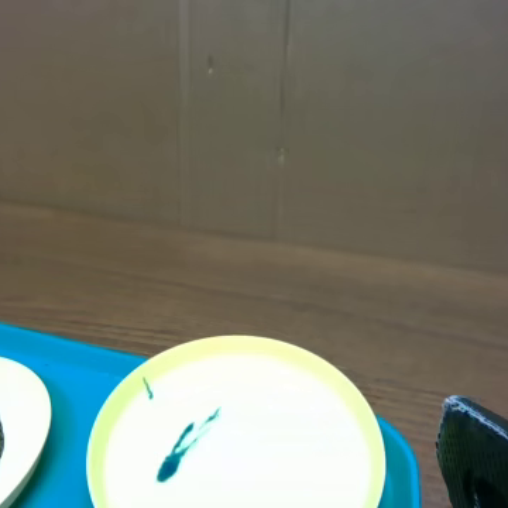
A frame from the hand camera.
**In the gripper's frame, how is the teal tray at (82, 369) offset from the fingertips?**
Move the gripper 11.8 cm to the left, 18.4 cm down and 24.4 cm forward.

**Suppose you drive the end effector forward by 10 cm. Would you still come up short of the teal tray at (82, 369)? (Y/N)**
Y

